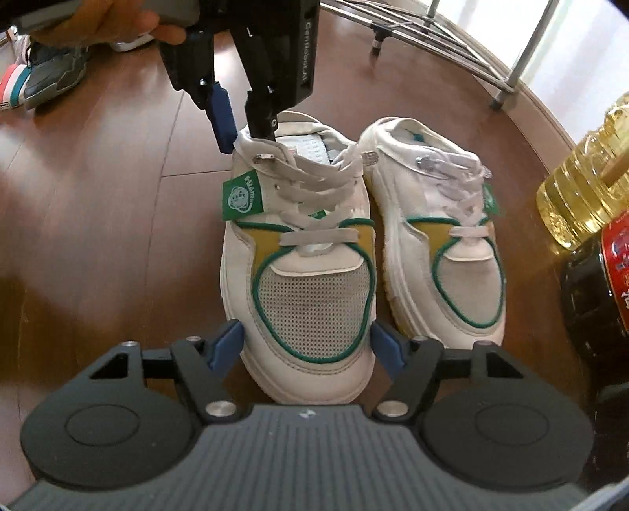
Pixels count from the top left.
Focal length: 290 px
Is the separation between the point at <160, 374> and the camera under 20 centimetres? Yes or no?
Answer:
yes
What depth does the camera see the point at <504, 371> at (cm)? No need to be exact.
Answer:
7
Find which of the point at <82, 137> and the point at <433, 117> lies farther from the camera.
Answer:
point at <433, 117>
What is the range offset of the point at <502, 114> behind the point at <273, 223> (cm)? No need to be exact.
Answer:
27
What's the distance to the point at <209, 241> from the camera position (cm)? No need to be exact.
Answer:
23
